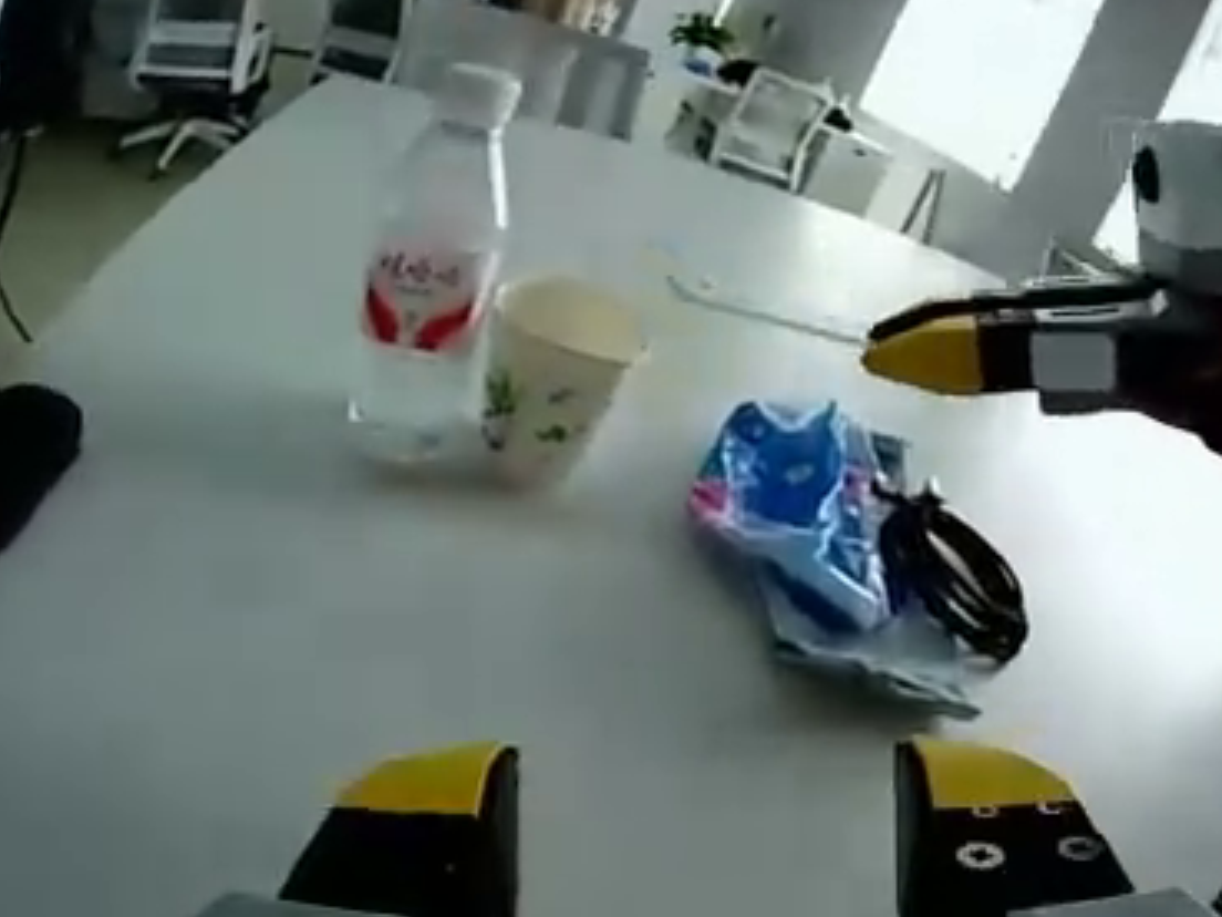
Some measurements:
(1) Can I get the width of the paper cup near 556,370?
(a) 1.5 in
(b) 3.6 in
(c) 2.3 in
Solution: c
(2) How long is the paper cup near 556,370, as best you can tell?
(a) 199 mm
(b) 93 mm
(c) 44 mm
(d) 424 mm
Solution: b
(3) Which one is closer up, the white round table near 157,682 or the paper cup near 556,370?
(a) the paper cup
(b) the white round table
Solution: b
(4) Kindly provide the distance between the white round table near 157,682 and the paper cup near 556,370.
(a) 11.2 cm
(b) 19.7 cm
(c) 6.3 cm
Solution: b
